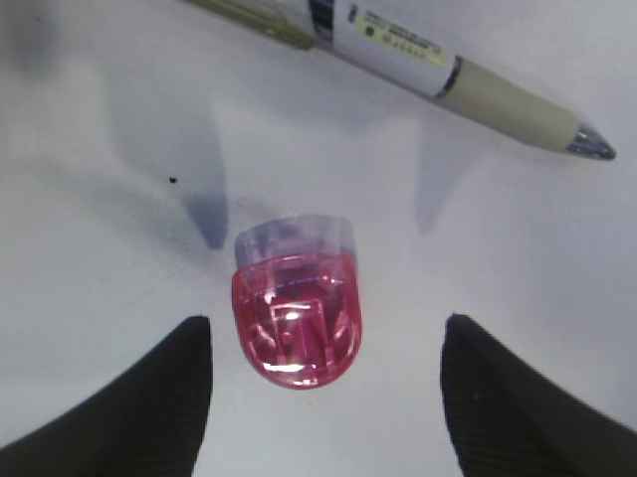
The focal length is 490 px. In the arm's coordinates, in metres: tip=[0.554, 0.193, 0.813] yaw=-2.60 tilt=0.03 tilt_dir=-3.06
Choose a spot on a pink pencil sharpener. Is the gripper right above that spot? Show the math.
Pink pencil sharpener: pixel (295, 288)
Where the gripper would land: (326, 305)
Gap right in the picture ~ -0.009 m
Gap up in the picture ~ 0.005 m
Picture right, in the arm's axes = (cos(yaw), sin(yaw)) = (cos(-2.60), sin(-2.60)) = (-0.857, -0.516)
Picture up, in the arm's axes = (-sin(yaw), cos(yaw)) = (0.516, -0.857)
Move = gap right * picture right + gap up * picture up = -0.009 * (-0.857, -0.516) + 0.005 * (0.516, -0.857) = (0.010, 0.000) m
Target = tip + move = (0.554, 0.193) + (0.010, 0.000) = (0.564, 0.193) m
Length of the move = sqrt(0.010**2 + 0.000**2) = 0.010 m
Lined up (within 0.02 m)? 0.010 < 0.02, so yes
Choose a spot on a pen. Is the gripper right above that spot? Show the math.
Pen: pixel (350, 30)
Where the gripper would land: (326, 305)
Gap right in the picture ~ 0.004 m
Gap up in the picture ~ 0.073 m
Picture right, in the arm's axes = (cos(yaw), sin(yaw)) = (cos(-2.60), sin(-2.60)) = (-0.857, -0.516)
Picture up, in the arm's axes = (-sin(yaw), cos(yaw)) = (0.516, -0.857)
Move = gap right * picture right + gap up * picture up = 0.004 * (-0.857, -0.516) + 0.073 * (0.516, -0.857) = (0.034, -0.065) m
Target = tip + move = (0.554, 0.193) + (0.034, -0.065) = (0.588, 0.128) m
Length of the move = sqrt(0.034**2 + (-0.065)**2) = 0.073 m
Lined up (within 0.02 m)? 0.073 >= 0.02, so no
